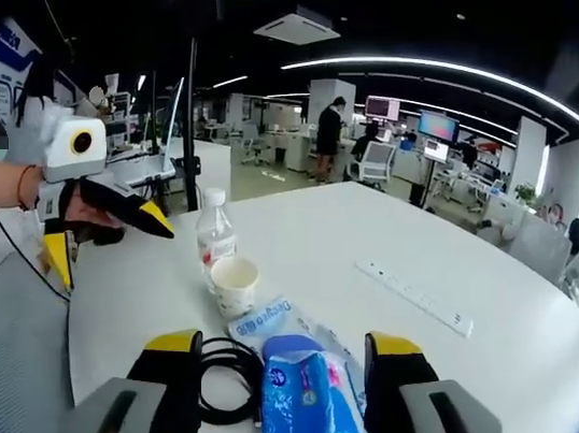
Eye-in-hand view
How far into the scene is point 118,313, counting from the camera? Tell me briefly. Answer: The depth is 0.28 m.
How far into the scene is point 102,344, counting from the camera? Tell me briefly. Answer: The depth is 0.21 m.
How far into the scene is point 367,57, counting from the camera? Tell me briefly. Answer: The depth is 3.36 m.
